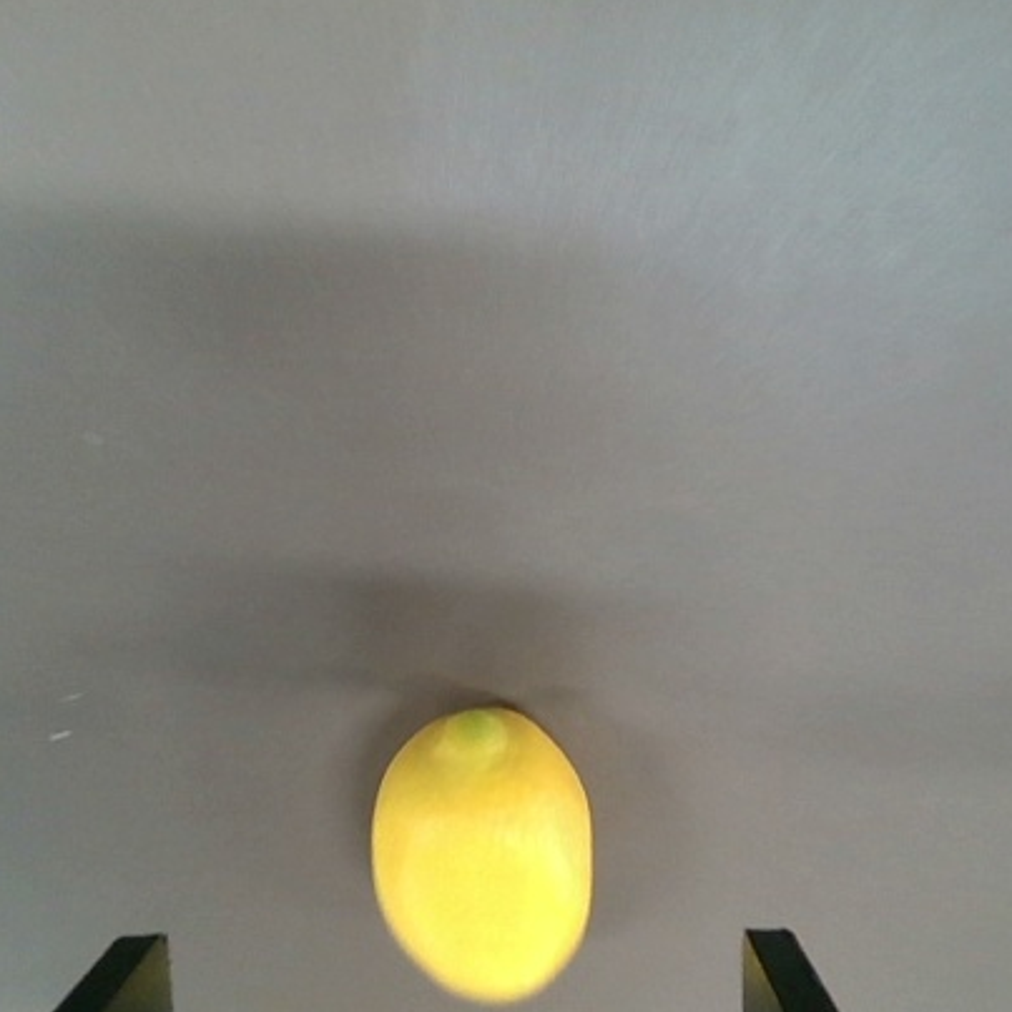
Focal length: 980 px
> The lemon — how wide is it in reality?
a: 0.233m
b: 0.118m
c: 0.060m
d: 0.030m
c
> Along the viewing direction, how far away is the lemon?
a: 0.119m
b: 0.554m
c: 1.193m
d: 0.257m
d
